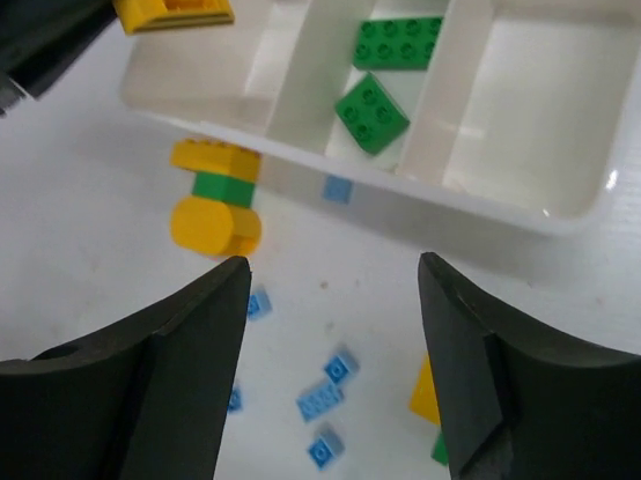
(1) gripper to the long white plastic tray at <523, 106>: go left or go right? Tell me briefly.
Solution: Hmm, right.
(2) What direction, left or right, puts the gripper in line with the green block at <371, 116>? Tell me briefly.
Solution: Right, judging by the image.
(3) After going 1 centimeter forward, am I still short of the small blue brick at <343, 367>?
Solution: Yes
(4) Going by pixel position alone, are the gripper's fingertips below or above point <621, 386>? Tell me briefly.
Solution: In the photo, the gripper's fingertips are above point <621, 386>.
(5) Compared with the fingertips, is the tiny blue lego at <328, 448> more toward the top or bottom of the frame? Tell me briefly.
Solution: The tiny blue lego at <328, 448> is closer to the bottom edge than the fingertips.
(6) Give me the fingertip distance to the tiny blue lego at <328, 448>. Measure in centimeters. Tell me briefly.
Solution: 18 centimeters in a straight line.
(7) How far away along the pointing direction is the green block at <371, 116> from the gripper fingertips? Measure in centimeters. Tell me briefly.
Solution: I'd say 14 centimeters.
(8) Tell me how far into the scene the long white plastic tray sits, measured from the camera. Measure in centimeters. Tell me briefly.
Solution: Around 26 centimeters.
